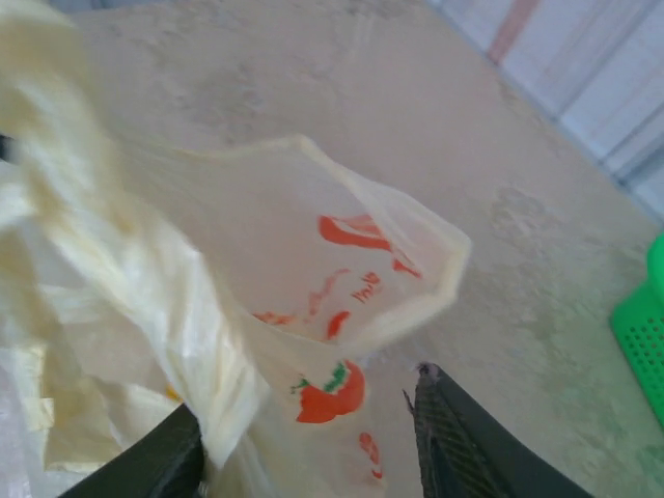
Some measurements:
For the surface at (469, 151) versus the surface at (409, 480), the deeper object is the surface at (469, 151).
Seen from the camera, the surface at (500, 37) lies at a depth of 60.9 cm.
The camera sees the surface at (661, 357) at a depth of 33.3 cm.
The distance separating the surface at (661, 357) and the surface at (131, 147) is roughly 51.7 cm.
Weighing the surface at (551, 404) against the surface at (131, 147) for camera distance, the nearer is the surface at (551, 404).
